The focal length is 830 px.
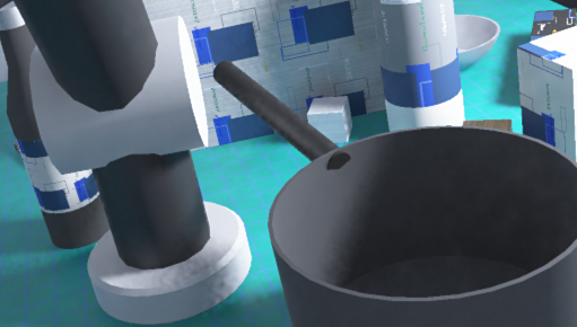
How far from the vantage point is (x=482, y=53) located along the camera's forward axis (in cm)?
94.3

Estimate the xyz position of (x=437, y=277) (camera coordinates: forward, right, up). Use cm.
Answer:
(63.9, 11.2, -8.6)

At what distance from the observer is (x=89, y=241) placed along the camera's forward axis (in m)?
0.774

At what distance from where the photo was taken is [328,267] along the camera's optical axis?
63.0 centimetres

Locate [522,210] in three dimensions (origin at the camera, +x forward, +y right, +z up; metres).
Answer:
(0.606, 0.166, -0.033)

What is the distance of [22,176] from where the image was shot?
3.051 feet

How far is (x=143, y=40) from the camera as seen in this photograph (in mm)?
555

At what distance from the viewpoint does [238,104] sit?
35.04 inches

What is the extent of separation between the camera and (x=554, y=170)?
56.2cm

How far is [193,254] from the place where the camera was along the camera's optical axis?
665 mm
